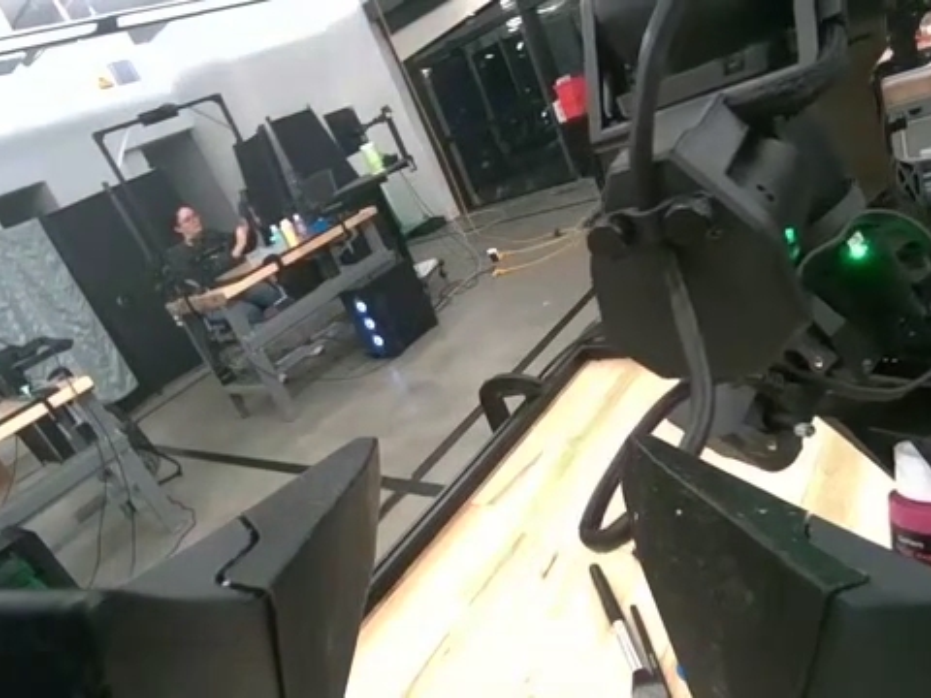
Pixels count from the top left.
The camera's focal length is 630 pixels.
### To place the white cap near <918, 483> at the horizontal centre of the image, should we move it left or right?
left

### With this view, which vertical direction should the gripper go to avoid bumping into the white cap near <918, 483>?
up

